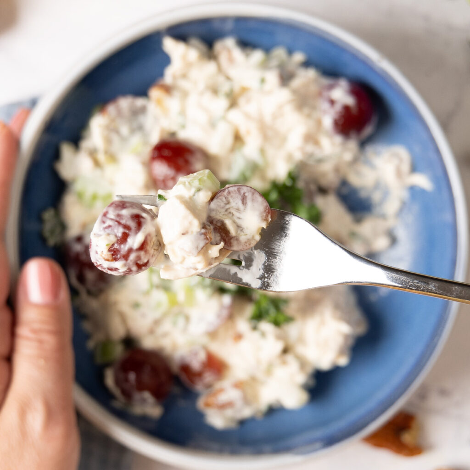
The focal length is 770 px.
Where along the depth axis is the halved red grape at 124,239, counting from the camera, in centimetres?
21.8
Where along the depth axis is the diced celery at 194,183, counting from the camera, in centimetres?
22.6
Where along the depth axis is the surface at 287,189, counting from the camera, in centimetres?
31.3
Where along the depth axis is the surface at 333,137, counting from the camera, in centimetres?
32.2
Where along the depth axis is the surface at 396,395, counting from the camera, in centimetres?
31.9
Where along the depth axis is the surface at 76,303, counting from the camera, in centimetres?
33.2
